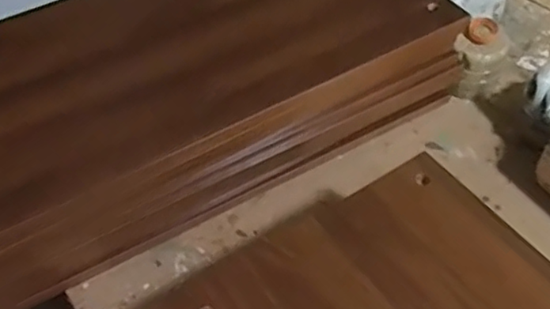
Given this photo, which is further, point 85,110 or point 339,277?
point 85,110

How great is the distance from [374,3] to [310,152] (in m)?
0.205

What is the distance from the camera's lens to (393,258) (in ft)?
1.889

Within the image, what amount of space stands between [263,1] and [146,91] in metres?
0.194

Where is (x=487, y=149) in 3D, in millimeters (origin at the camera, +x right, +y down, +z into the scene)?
(294, -7, 850)

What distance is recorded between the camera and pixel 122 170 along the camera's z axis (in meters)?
0.640

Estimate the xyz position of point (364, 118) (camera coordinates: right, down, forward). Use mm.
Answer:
(114, -46, 785)

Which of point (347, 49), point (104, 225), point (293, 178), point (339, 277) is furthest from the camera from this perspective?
point (293, 178)

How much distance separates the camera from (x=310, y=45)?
0.736 meters

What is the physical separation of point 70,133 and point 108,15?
201mm

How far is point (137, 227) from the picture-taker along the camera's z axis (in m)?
0.706

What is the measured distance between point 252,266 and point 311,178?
0.888ft

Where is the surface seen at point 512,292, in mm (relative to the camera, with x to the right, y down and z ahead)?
(216, 125, 561)

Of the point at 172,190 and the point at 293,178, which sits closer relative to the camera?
the point at 172,190

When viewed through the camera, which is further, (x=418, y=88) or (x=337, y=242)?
(x=418, y=88)

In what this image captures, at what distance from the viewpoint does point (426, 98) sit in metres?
0.835

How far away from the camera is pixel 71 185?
63.6cm

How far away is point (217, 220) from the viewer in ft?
2.597

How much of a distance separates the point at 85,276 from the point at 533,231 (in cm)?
54.7

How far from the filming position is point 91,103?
2.319 feet

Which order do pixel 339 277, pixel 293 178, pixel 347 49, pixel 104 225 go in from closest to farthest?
pixel 339 277 < pixel 104 225 < pixel 347 49 < pixel 293 178

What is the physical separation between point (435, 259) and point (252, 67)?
0.298 m

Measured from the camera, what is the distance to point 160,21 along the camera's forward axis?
786 mm
